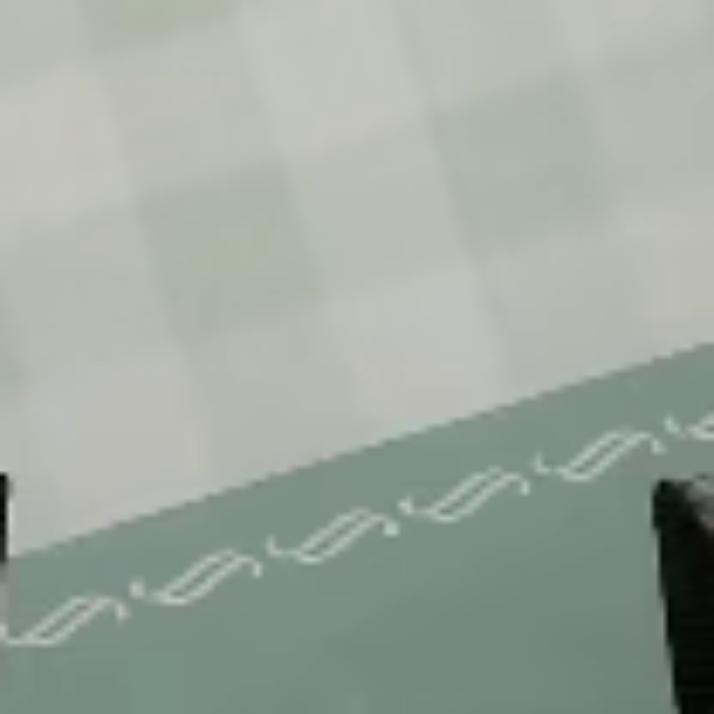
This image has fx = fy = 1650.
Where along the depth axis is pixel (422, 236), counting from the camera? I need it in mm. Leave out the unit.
422

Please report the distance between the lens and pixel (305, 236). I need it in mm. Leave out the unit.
421

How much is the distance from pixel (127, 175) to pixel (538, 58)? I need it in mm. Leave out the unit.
111

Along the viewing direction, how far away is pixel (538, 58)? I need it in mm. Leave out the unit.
427

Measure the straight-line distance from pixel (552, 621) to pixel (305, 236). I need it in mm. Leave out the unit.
115

